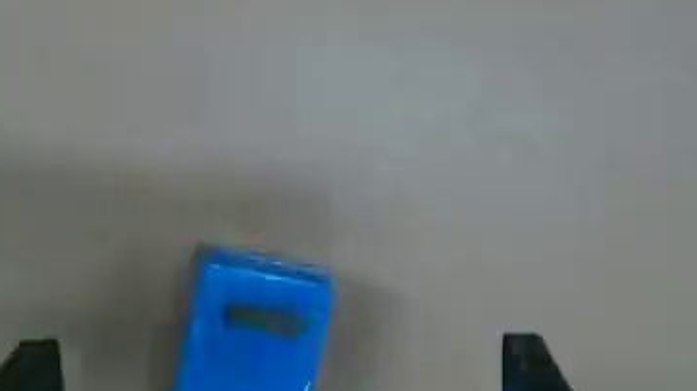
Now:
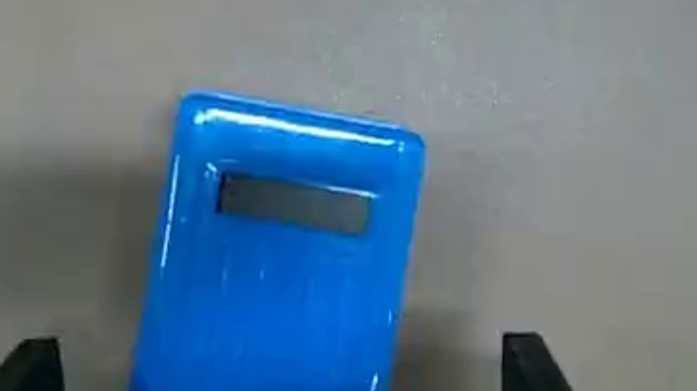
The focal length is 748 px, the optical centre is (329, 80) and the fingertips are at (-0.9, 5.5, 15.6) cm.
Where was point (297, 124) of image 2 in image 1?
[268, 273]
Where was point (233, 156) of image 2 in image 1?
[232, 292]
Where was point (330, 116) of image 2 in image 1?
[286, 270]
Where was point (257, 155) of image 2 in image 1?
[245, 291]
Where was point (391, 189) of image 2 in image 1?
[317, 313]
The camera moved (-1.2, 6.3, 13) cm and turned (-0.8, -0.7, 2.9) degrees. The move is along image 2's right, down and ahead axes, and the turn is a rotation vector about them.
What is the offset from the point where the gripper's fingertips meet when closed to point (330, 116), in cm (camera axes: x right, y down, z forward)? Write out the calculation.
Match in image 1: (286, 270)
Lens distortion: small
With the camera's turn undone = (286, 270) rotated by (0.8, 0.7, -2.9) degrees = (305, 261)
Disparity in y = 261 − 116 = 145 px
Pixels from centre = 261 − 80 = 181 px
Depth = (focal length × move down − pixels from centre × move ahead) / disparity = (748 × 6.3 − 181 × 13) / 145 = (4712.4 − 2353) / 145 = 2359.4 / 145 = 16.3 cm
Right of the camera = (x − centre x) × depth / focal length = (330 − 329) × 16.3 / 748 = 0.0 cm
Down from the camera = (y − centre y) × depth / focal length = (116 − 80) × 16.3 / 748 = 0.8 cm
From the fingertips = (right, down, depth) − fingertips = (0.0, 0.8, 16.3) − (-0.9, 5.5, 15.6) = (0.9, -4.7, 0.7) cm
Is that point where the fingertips would close? no
